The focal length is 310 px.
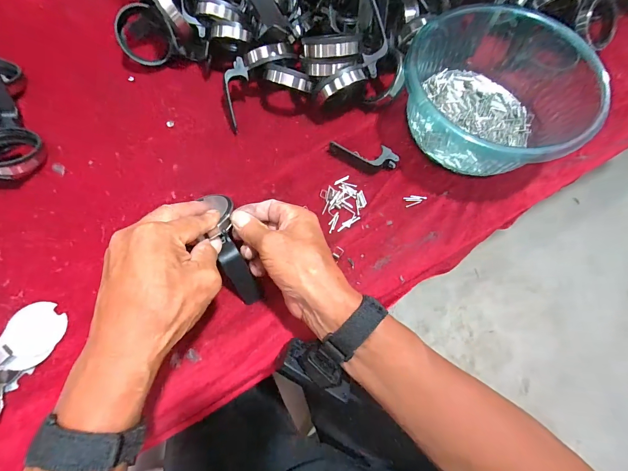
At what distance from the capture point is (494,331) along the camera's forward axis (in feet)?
3.62

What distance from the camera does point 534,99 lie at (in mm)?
438

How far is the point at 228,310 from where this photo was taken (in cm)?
34.0

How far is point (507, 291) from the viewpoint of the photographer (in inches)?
46.02

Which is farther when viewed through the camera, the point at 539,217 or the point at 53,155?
the point at 539,217

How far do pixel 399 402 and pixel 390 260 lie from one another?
0.15 meters

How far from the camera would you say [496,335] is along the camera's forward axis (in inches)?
42.82

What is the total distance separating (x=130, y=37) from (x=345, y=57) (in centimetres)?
33.3

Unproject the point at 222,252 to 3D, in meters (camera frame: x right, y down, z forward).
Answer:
(-0.093, 0.016, 0.307)

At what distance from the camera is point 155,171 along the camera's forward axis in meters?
0.40

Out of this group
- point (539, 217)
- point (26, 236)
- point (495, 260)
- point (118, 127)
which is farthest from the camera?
point (539, 217)

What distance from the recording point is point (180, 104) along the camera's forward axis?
43.2cm

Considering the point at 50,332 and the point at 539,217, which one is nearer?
the point at 50,332

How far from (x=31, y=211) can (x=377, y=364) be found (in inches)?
17.64

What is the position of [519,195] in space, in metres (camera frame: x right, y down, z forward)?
(0.260, -0.051, 0.399)

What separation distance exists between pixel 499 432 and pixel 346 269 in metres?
0.19

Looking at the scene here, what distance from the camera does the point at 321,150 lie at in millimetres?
411

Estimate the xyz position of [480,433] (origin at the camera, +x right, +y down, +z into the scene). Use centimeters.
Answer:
(13.1, 15.8, 25.0)

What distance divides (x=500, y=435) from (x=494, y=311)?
1.03 meters

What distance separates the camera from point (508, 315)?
1132 millimetres

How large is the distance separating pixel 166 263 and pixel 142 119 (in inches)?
11.53

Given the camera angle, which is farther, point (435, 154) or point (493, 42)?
point (493, 42)

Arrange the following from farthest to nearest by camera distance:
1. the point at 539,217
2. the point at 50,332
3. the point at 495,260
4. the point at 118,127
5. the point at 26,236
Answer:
the point at 539,217 > the point at 495,260 > the point at 118,127 > the point at 26,236 > the point at 50,332
